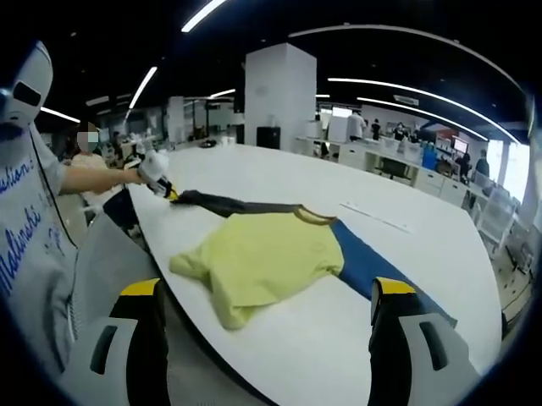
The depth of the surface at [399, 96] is 3863 millimetres.
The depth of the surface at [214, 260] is 317 millimetres.
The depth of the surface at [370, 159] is 2337 millimetres.
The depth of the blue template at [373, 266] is 331 millimetres.
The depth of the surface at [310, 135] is 2691 millimetres.
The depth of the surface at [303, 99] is 2900 millimetres.
